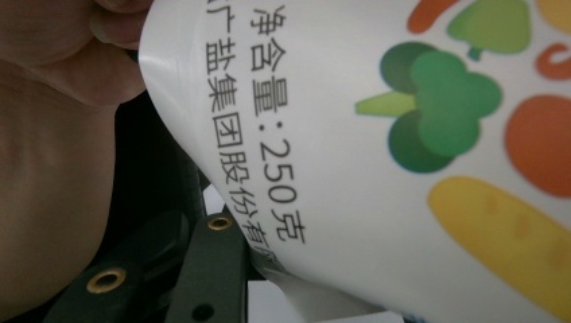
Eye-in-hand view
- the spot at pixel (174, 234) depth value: 0.303 meters
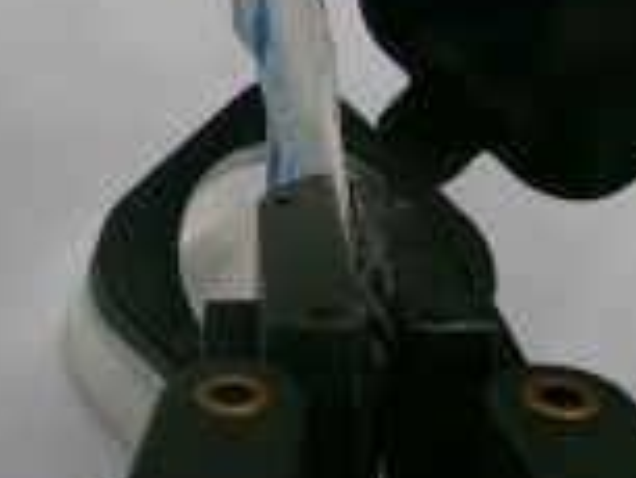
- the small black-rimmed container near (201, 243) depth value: 0.186 meters
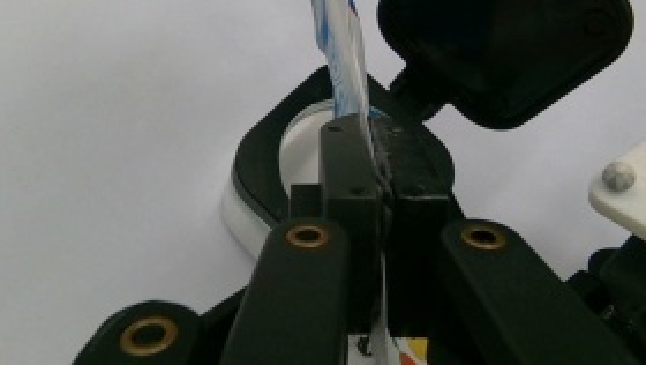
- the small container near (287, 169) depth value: 0.191 meters
